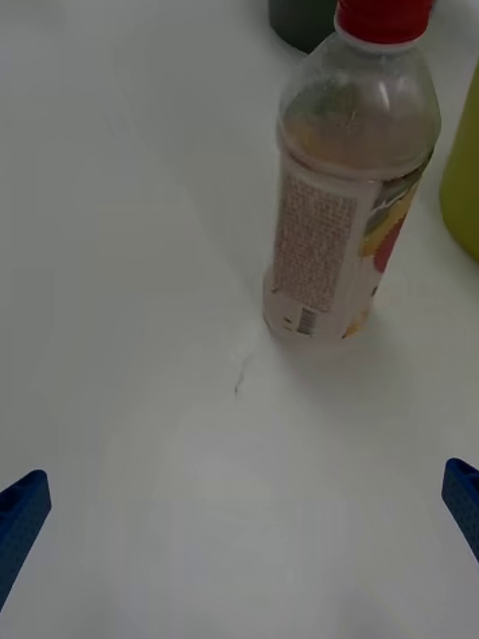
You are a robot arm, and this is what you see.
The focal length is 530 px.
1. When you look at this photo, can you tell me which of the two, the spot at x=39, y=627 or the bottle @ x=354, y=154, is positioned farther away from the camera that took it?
The spot at x=39, y=627.
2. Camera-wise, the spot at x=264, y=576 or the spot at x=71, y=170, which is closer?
The spot at x=264, y=576.
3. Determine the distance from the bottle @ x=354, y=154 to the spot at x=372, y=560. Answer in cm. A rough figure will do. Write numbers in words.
Nineteen centimetres.
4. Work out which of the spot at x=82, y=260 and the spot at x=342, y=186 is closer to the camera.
The spot at x=342, y=186.
